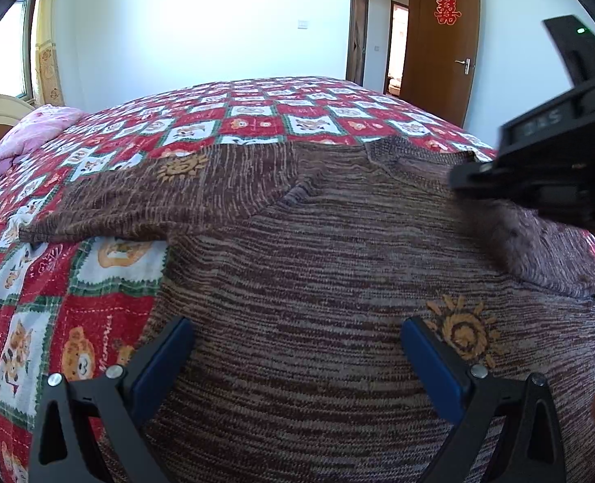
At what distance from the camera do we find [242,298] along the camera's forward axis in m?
0.117

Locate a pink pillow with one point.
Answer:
(31, 132)

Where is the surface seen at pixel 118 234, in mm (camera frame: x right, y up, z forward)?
(-131, 6, 149)

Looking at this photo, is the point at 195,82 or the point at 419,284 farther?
the point at 195,82

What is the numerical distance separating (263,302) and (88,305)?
109 millimetres

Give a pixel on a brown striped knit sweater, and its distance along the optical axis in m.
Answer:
(303,254), 0.141 m

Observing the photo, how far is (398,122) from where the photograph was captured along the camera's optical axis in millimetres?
409

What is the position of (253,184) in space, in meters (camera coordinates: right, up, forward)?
(-0.036, 0.047, 0.197)

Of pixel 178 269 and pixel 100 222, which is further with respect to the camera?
pixel 100 222

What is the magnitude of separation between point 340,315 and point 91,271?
16.1 centimetres

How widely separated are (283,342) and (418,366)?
0.191 feet

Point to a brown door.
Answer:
[442,51]

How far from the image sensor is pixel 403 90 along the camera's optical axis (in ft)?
7.315

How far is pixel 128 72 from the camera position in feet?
4.356

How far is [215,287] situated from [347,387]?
0.261 ft

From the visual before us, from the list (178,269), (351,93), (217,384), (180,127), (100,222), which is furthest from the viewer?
(351,93)

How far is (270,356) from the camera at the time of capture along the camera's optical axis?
0.318ft

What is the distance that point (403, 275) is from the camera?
0.432 ft

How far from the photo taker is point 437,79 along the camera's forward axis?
1.709 meters

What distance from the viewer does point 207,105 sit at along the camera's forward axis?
488 mm
